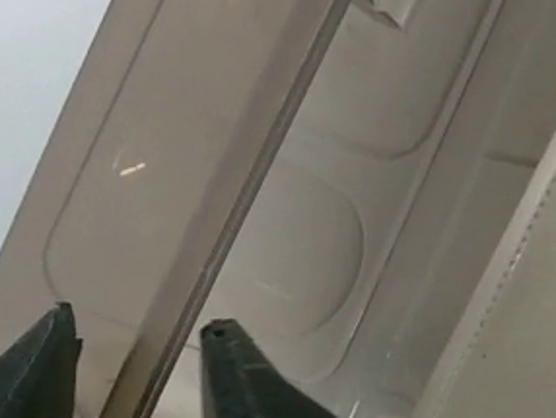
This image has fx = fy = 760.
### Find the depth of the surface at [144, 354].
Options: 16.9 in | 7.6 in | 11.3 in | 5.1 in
5.1 in

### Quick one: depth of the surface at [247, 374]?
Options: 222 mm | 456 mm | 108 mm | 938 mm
108 mm

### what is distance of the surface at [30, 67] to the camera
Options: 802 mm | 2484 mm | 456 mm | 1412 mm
456 mm

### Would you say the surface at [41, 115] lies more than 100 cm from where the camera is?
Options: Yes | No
No

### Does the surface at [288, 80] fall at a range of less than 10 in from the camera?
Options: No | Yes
Yes

